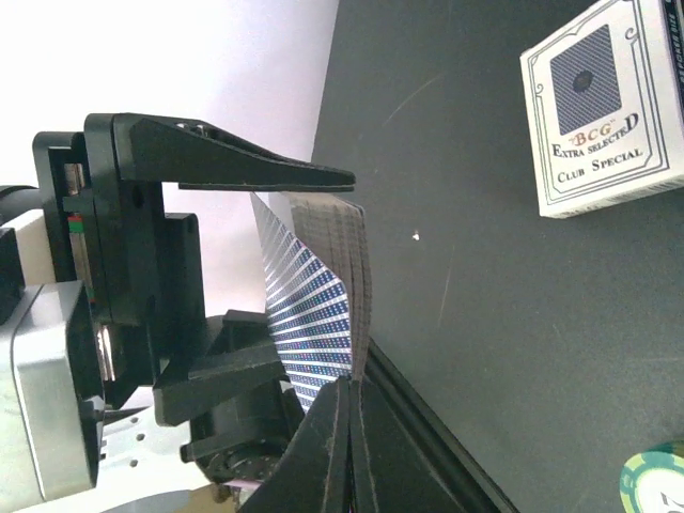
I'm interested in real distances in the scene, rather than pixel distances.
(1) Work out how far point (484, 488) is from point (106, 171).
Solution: About 27.3 cm.
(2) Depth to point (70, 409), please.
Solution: About 8.7 cm.
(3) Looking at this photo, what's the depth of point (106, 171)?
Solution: About 12.8 cm.
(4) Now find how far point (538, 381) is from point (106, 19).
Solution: About 53.6 cm.
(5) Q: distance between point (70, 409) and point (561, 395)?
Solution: About 22.0 cm.
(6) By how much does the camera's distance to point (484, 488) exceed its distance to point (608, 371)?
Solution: About 6.7 cm.
